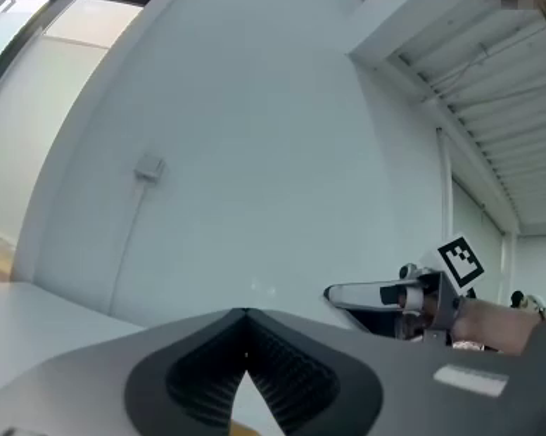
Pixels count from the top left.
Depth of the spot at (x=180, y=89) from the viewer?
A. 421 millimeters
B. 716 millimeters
B
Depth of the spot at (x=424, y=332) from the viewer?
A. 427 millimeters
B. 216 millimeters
B
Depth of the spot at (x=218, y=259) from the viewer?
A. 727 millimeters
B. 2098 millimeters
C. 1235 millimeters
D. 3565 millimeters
A
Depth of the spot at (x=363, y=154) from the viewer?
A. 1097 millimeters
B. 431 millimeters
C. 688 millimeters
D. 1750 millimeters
A
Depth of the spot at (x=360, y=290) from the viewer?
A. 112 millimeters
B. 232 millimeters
B
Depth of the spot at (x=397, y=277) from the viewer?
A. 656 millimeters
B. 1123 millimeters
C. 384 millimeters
B
